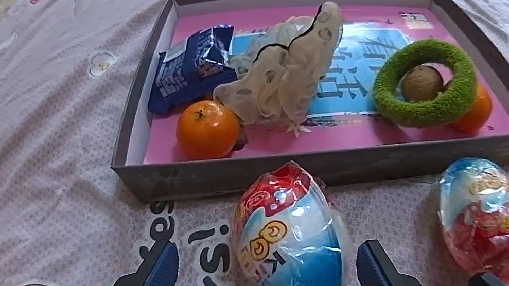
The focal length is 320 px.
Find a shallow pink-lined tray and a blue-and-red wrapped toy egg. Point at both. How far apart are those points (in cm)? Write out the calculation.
Shallow pink-lined tray: pixel (327, 172), depth ≈ 17.5 cm
Blue-and-red wrapped toy egg: pixel (291, 246), depth ≈ 11.4 cm
Offset across the image ≈ 3.5 cm
Depth offset = 17.5 − 11.4 = 6.1 cm
Straight-line distance = √(offset across the image² + depth offset²) = √(3.5² + 6.1²) = 7.0 cm
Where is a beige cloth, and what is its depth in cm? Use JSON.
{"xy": [291, 71], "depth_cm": 18.6}
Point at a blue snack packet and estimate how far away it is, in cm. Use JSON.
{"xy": [193, 66], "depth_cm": 20.4}
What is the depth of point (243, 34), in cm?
28.1
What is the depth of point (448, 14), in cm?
28.2
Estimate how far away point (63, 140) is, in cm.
21.4
